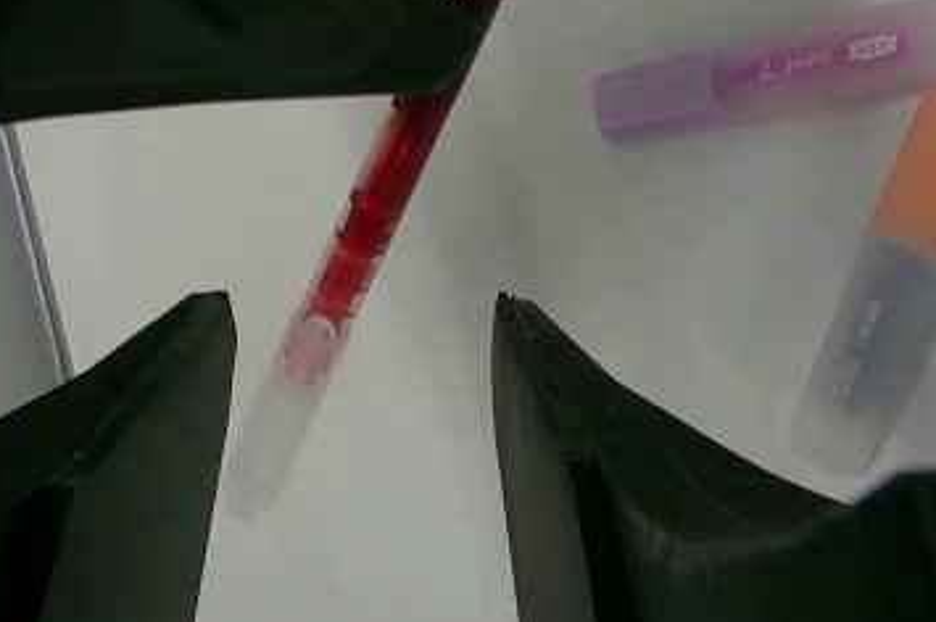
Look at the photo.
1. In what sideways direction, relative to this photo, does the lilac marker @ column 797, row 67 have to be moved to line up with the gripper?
left
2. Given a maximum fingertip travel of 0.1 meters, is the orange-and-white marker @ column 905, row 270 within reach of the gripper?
no
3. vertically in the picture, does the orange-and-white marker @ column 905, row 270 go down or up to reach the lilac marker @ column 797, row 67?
up
